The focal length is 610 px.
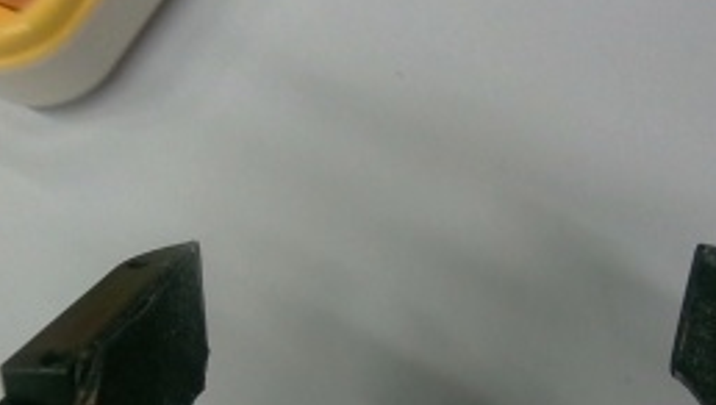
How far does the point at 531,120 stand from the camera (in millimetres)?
175

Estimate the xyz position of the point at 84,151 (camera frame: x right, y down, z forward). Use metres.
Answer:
(-0.080, -0.015, 0.181)

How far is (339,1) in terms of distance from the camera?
19.5 cm

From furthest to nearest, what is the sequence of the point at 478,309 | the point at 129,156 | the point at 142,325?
the point at 129,156 → the point at 478,309 → the point at 142,325

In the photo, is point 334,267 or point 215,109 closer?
point 334,267

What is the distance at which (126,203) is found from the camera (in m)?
0.17

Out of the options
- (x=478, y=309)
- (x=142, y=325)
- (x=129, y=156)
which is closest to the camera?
(x=142, y=325)

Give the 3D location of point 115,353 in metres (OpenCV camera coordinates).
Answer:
(-0.028, 0.017, 0.069)

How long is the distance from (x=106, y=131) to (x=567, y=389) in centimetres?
14.9

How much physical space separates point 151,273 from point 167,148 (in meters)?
0.10

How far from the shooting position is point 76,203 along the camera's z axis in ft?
0.57

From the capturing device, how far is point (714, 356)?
0.08 metres

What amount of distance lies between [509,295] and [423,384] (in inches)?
1.28

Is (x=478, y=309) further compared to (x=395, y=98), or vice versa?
(x=395, y=98)

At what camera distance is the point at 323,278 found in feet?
0.53

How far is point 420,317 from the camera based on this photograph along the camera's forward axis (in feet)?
0.51

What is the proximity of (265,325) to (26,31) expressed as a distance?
0.307 feet

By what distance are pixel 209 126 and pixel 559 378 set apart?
120mm

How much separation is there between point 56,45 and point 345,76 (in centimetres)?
7.7

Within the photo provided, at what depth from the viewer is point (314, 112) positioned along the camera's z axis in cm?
18.1

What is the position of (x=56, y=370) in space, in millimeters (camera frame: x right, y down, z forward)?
(-31, 17, 62)

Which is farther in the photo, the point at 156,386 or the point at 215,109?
the point at 215,109

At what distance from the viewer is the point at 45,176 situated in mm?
179
